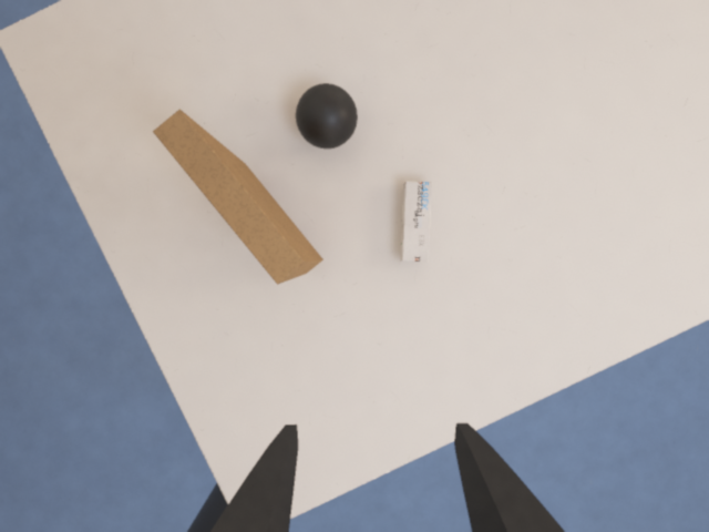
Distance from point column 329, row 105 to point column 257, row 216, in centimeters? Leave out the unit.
15.0
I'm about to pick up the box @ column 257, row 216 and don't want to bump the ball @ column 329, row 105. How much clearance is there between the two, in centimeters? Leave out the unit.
5.8
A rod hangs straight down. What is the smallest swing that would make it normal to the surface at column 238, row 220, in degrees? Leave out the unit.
0
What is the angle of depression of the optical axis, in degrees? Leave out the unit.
89
